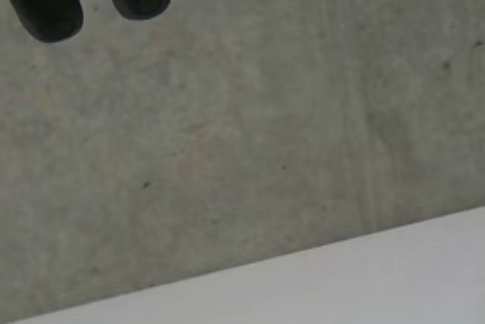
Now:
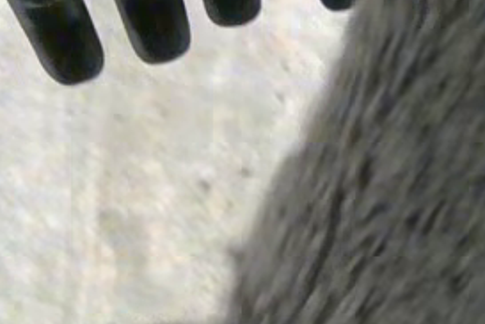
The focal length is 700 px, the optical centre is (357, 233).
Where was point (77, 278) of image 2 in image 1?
[361, 175]
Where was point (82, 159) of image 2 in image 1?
[342, 73]
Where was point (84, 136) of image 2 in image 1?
[338, 53]
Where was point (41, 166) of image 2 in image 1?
[312, 89]
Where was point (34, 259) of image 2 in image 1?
[326, 167]
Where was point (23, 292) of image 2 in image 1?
[325, 196]
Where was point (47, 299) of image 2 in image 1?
[343, 198]
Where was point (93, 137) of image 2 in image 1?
[346, 52]
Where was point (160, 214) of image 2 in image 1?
[415, 102]
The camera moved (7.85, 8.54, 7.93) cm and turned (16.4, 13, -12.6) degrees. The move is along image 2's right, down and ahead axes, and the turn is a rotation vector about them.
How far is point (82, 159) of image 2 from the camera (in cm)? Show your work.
Same point in image 1: (342, 73)
Lens distortion: small
Without the rotation = (342, 73) rotated by (-16.4, -13, 12.6) degrees = (196, 257)
Shift in x = 196 - 82 = 114 px
Pixels from centre = 196 - 357 = -161 px
Depth = (focal length * move right - pixels from centre * move ahead) / shift = (700 * 7.85 - (-161) * 7.93) / 114 = (5495 - (-1276.73)) / 114 = 6771.73 / 114 = 59.4 cm
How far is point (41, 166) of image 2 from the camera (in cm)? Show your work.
Same point in image 1: (312, 89)
Lens distortion: small
Without the rotation = (312, 89) rotated by (-16.4, -13, 12.6) degrees = (162, 265)
Shift in x = 162 - 41 = 121 px
Pixels from centre = 162 - 357 = -195 px
Depth = (focal length * move right - pixels from centre * move ahead) / shift = (700 * 7.85 - (-195) * 7.93) / 121 = (5495 - (-1546.35)) / 121 = 7041.35 / 121 = 58.2 cm
